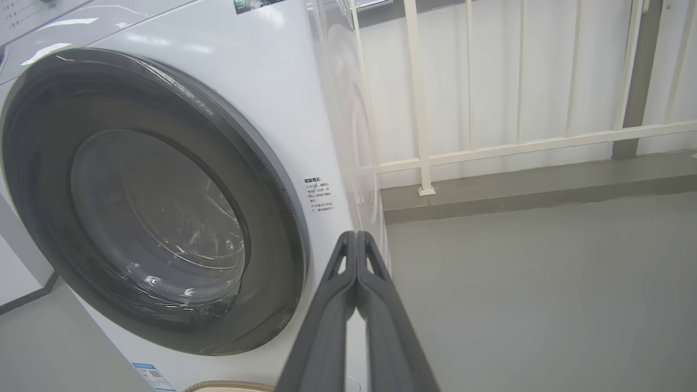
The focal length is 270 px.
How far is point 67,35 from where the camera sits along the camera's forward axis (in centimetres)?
29.4

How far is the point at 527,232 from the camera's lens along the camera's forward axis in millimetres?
899

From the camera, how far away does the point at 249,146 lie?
284 millimetres

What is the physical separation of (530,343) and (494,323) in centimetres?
8.0

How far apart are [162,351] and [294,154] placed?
523 mm

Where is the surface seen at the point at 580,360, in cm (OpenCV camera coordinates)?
(46.7, 32.4, 50.7)

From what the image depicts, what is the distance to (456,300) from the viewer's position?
2.349 feet

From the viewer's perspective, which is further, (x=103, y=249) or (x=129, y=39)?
(x=103, y=249)

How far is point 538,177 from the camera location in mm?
1059

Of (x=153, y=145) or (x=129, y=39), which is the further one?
(x=153, y=145)

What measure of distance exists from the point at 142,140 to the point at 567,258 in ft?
3.430

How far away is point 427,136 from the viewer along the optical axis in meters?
1.021

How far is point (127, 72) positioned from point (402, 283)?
77.6 cm

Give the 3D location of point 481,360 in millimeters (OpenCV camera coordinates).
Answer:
(287, 345, 558)

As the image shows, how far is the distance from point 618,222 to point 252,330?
1.135m

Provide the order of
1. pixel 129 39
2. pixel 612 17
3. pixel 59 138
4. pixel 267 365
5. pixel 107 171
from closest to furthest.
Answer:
pixel 129 39, pixel 59 138, pixel 107 171, pixel 267 365, pixel 612 17

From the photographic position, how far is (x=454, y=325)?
0.650m

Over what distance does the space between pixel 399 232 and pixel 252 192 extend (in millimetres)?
819

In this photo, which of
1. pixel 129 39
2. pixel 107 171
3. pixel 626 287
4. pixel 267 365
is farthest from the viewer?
pixel 626 287

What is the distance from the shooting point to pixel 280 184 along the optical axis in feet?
0.983

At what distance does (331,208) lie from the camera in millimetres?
337

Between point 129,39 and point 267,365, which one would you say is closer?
point 129,39

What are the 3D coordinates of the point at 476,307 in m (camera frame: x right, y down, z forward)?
(0.337, 0.283, 0.683)
